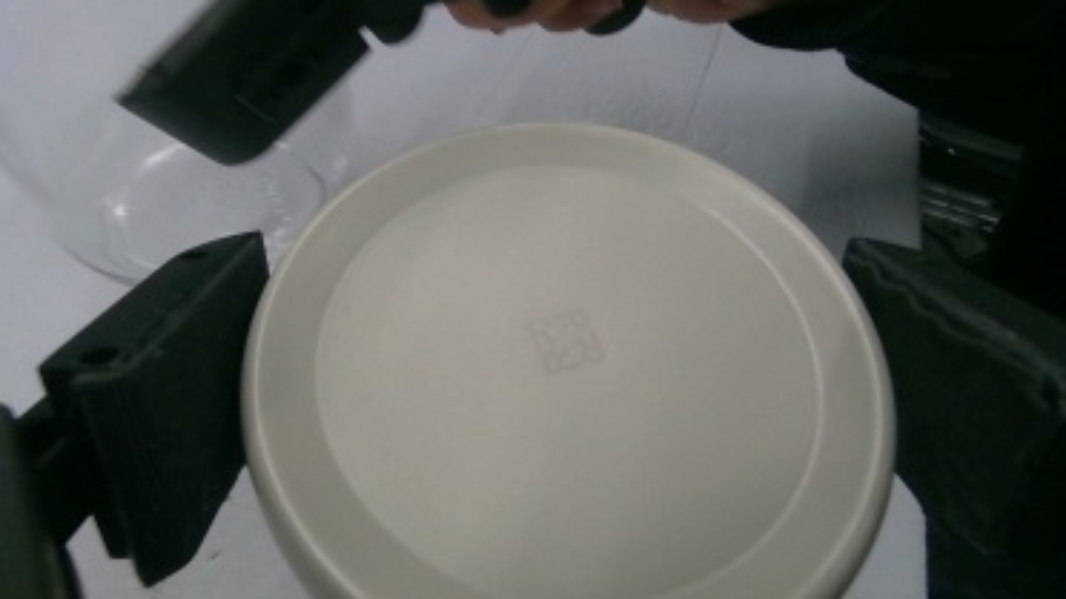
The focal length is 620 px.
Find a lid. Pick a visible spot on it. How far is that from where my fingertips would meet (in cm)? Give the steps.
Where the fingertips would meet: at (540, 297), depth ≈ 10.8 cm
Lid: at (568, 411), depth ≈ 7.2 cm
Forward = object depth - fingertip depth = 7.2 - 10.8 = -3.6 cm
Right of the fingertips ≈ 0.2 cm
Down from the fingertips ≈ 1.5 cm
Total distance = √(forward² + right² + down²) = √((-3.6)² + 0.2² + 1.5²) = 3.9 cm
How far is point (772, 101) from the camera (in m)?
0.309
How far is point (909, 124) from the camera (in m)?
0.305
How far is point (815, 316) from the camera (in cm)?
7.8
